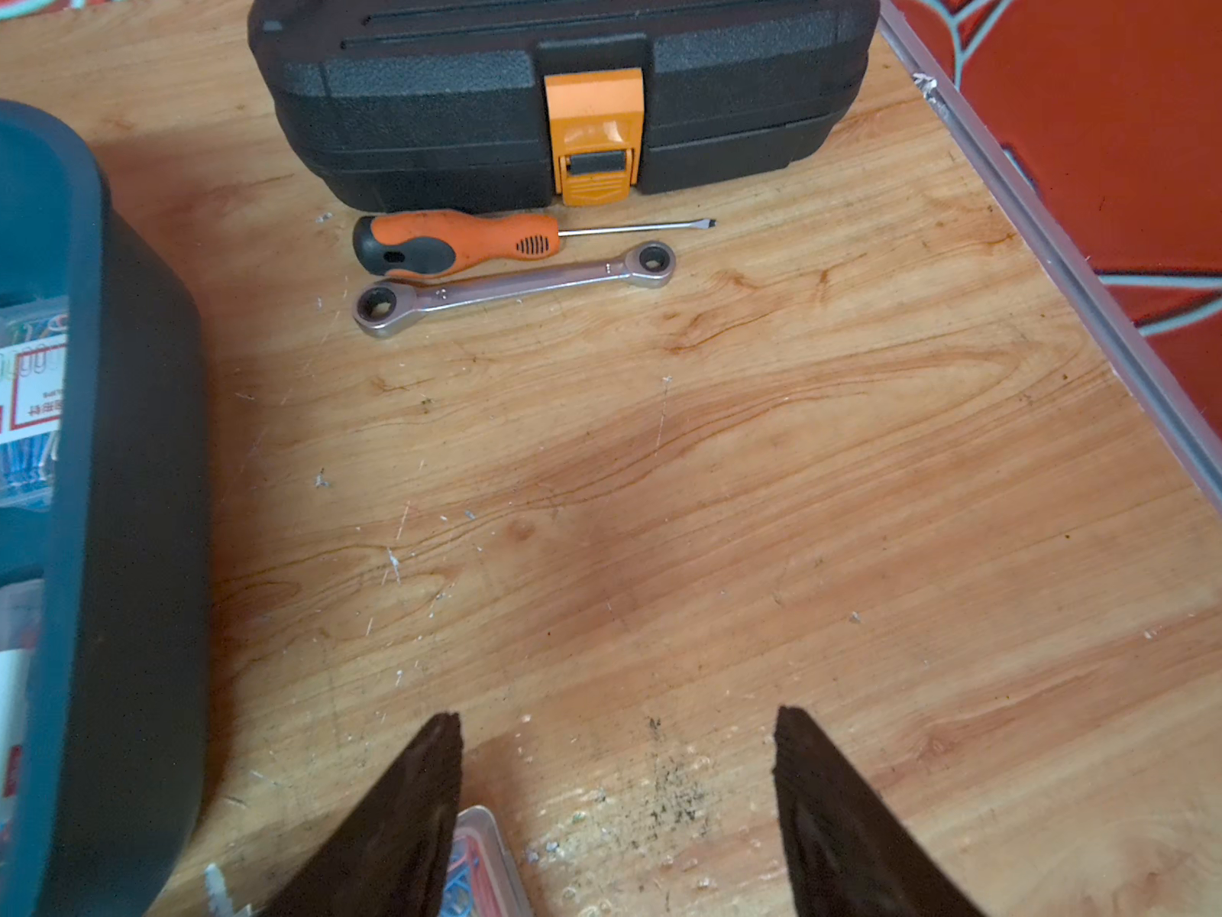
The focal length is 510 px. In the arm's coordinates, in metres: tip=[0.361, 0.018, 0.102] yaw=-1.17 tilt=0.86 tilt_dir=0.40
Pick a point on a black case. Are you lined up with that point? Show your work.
Black case: at (404, 84)
Spot straight below the gripper: (624, 711)
Error right in the picture ≈ -0.080 m
Error up in the picture ≈ 0.189 m
Picture right, in the arm's axes = (cos(yaw), sin(yaw)) = (cos(-1.17), sin(-1.17)) = (0.390, -0.921)
Picture up, in the arm's axes = (-sin(yaw), cos(yaw)) = (0.921, 0.390)
Move = error right * picture right + error up * picture up = -0.080 * (0.390, -0.921) + 0.189 * (0.921, 0.390) = (0.143, 0.147) m
Goal = tip + move = (0.361, 0.018) + (0.143, 0.147) = (0.504, 0.165) m
Length of the move = sqrt(0.143^2 + 0.147^2) = 0.205 m
Lined up (within 0.02 m)? 0.205 >= 0.02, so no
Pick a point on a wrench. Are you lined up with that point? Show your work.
Wrench: at (394, 303)
Spot straight below the gripper: (624, 711)
Error right in the picture ≈ -0.098 m
Error up in the picture ≈ 0.145 m
Picture right, in the arm's axes = (cos(yaw), sin(yaw)) = (cos(-1.17), sin(-1.17)) = (0.390, -0.921)
Picture up, in the arm's axes = (-sin(yaw), cos(yaw)) = (0.921, 0.390)
Move = error right * picture right + error up * picture up = -0.098 * (0.390, -0.921) + 0.145 * (0.921, 0.390) = (0.095, 0.147) m
Goal = tip + move = (0.361, 0.018) + (0.095, 0.147) = (0.456, 0.165) m
Length of the move = sqrt(0.095^2 + 0.147^2) = 0.175 m
Lined up (within 0.02 m)? 0.175 >= 0.02, so no
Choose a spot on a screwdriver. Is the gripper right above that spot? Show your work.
Screwdriver: at (430, 243)
Spot straight below the gripper: (624, 711)
Error right in the picture ≈ -0.081 m
Error up in the picture ≈ 0.162 m
Picture right, in the arm's axes = (cos(yaw), sin(yaw)) = (cos(-1.17), sin(-1.17)) = (0.390, -0.921)
Picture up, in the arm's axes = (-sin(yaw), cos(yaw)) = (0.921, 0.390)
Move = error right * picture right + error up * picture up = -0.081 * (0.390, -0.921) + 0.162 * (0.921, 0.390) = (0.118, 0.138) m
Goal = tip + move = (0.361, 0.018) + (0.118, 0.138) = (0.479, 0.156) m
Length of the move = sqrt(0.118^2 + 0.138^2) = 0.182 m
Lined up (within 0.02 m)? 0.182 >= 0.02, so no
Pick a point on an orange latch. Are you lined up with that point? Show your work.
Orange latch: at (598, 103)
Spot straight below the gripper: (624, 711)
Error right in the picture ≈ -0.012 m
Error up in the picture ≈ 0.195 m
Picture right, in the arm's axes = (cos(yaw), sin(yaw)) = (cos(-1.17), sin(-1.17)) = (0.390, -0.921)
Picture up, in the arm's axes = (-sin(yaw), cos(yaw)) = (0.921, 0.390)
Move = error right * picture right + error up * picture up = -0.012 * (0.390, -0.921) + 0.195 * (0.921, 0.390) = (0.175, 0.087) m
Goal = tip + move = (0.361, 0.018) + (0.175, 0.087) = (0.536, 0.105) m
Length of the move = sqrt(0.175^2 + 0.087^2) = 0.195 m
Lined up (within 0.02 m)? 0.195 >= 0.02, so no
